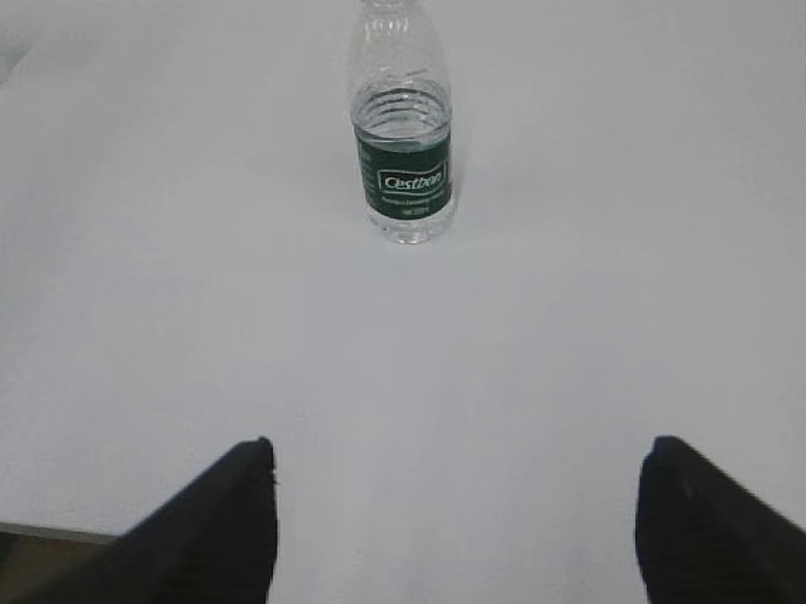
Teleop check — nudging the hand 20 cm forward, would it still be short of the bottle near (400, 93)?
Yep
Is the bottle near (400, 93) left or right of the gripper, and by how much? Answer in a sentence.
I need to move sideways to line up with the bottle near (400, 93), and the move is 22 mm left.
